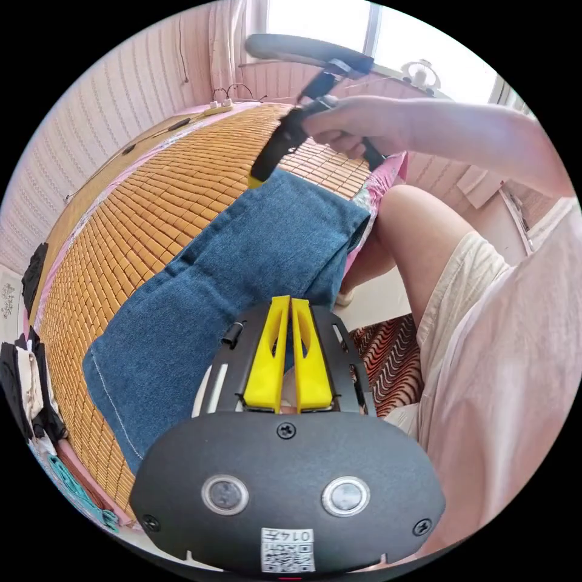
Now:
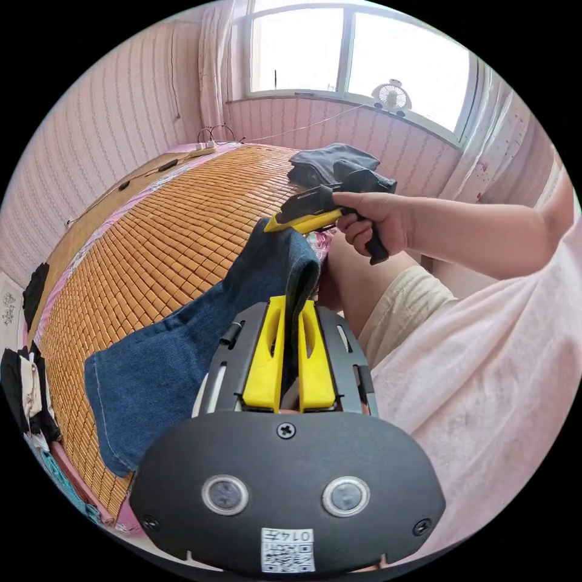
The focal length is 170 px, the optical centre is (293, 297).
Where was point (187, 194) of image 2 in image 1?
[209, 145]
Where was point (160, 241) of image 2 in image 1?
[182, 190]
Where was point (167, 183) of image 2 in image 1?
[182, 139]
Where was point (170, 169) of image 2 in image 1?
[182, 127]
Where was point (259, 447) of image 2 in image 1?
on the gripper
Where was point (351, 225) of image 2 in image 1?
moved
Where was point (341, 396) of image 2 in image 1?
on the gripper
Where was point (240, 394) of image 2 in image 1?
on the gripper
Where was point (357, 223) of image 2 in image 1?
moved
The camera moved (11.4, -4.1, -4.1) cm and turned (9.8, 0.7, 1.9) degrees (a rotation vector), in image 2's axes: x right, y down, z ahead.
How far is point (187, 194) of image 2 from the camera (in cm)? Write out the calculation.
Same point in image 1: (209, 145)
Lens distortion: too large to triangulate
Depth by eye ≈ 57.7 cm
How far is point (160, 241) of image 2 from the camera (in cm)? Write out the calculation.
Same point in image 1: (182, 190)
Lens distortion: too large to triangulate
Depth by eye ≈ 44.0 cm
